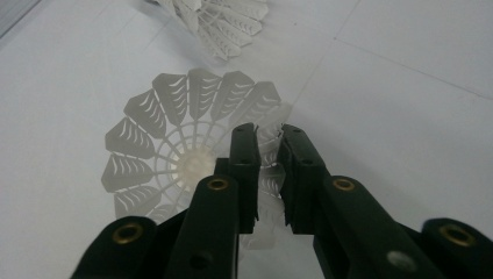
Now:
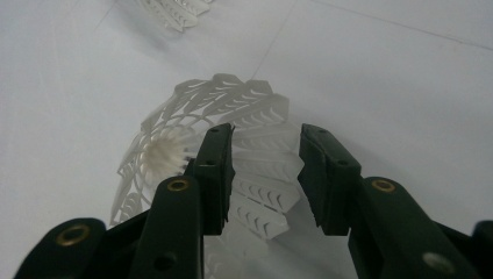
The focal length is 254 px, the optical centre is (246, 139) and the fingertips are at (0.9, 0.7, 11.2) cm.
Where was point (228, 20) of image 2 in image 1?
[269, 53]
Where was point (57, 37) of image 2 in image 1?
[108, 53]
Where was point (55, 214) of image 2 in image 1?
[103, 218]
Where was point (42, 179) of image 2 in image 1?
[91, 185]
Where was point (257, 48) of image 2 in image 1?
[295, 82]
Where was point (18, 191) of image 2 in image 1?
[69, 194]
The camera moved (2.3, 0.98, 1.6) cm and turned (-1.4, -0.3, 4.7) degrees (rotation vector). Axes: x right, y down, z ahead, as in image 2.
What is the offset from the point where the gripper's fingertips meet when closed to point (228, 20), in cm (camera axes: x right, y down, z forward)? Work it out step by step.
Same point in image 1: (269, 53)
Lens distortion: small
With the camera's turn undone = (269, 53) rotated by (1.4, 0.3, -4.7) degrees = (263, 44)
Shift in x = 263 − 228 = 35 px
Pixels from centre = 263 − 246 = 17 px
Depth = (focal length × move right − pixels from centre × move ahead) / shift = (254 × 2.3 − 17 × 1.6) / 35 = (584.2 − 27.2) / 35 = 557 / 35 = 15.9 cm
Right of the camera = (x − centre x) × depth / focal length = (228 − 246) × 15.9 / 254 = -1.1 cm
Down from the camera = (y − centre y) × depth / focal length = (20 − 139) × 15.9 / 254 = -7.4 cm
Offset = (right, down, depth) − fingertips = (-1.1, -7.4, 15.9) − (0.9, 0.7, 11.2) = (-2.0, -8.1, 4.7) cm
Between the fingers? no
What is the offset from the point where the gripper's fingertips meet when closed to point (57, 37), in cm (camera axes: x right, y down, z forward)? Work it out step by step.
Same point in image 1: (108, 53)
Lens distortion: small
With the camera's turn undone = (108, 53) rotated by (1.4, 0.3, -4.7) degrees = (102, 58)
Shift in x = 102 − 57 = 45 px
Pixels from centre = 102 − 246 = -144 px
Depth = (focal length × move right − pixels from centre × move ahead) / shift = (254 × 2.3 − (-144) × 1.6) / 45 = (584.2 − (-230.4)) / 45 = 814.6 / 45 = 18.1 cm
Right of the camera = (x − centre x) × depth / focal length = (57 − 246) × 18.1 / 254 = -13.5 cm
Down from the camera = (y − centre y) × depth / focal length = (37 − 139) × 18.1 / 254 = -7.3 cm
Offset = (right, down, depth) − fingertips = (-13.5, -7.3, 18.1) − (0.9, 0.7, 11.2) = (-14.4, -8.0, 6.9) cm
Between the fingers? no
